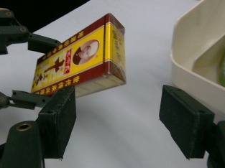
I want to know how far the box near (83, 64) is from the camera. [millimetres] The camera sees the box near (83, 64) at a depth of 133 millimetres.
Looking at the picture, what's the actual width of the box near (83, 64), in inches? The width of the box near (83, 64) is 3.7 inches.
